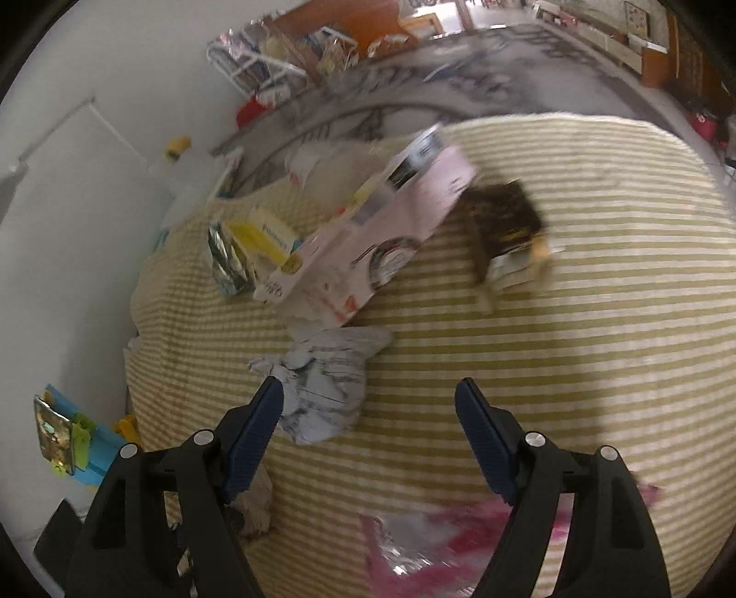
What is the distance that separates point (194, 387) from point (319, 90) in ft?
1.743

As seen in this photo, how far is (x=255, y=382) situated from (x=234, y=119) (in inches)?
37.52

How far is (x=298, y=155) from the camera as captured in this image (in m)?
0.202

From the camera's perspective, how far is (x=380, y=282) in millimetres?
165

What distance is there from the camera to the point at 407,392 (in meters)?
0.160

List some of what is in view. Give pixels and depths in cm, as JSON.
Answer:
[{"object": "blue-white paper ball", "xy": [322, 396], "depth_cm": 15.9}, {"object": "pink carton", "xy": [382, 235], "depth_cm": 16.1}, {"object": "pink foil wrapper", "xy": [437, 548], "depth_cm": 11.6}, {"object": "yellow packet", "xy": [262, 239], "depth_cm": 23.1}]

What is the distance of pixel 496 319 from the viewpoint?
0.151 m

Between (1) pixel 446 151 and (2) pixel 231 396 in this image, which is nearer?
(1) pixel 446 151

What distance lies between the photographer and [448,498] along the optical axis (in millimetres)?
126

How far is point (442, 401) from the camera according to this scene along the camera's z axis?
149mm

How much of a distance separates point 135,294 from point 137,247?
154 millimetres

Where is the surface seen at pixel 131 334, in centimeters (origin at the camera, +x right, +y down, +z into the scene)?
(-47.3, 5.0, 41.9)

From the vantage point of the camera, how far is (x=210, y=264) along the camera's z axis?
9.14 inches

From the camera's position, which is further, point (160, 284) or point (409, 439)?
point (160, 284)

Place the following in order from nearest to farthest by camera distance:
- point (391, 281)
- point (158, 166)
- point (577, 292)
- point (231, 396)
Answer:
point (577, 292) → point (391, 281) → point (231, 396) → point (158, 166)

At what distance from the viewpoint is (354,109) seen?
318mm

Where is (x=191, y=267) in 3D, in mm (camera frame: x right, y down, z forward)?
(-229, -55, 313)

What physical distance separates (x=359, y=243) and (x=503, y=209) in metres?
0.090
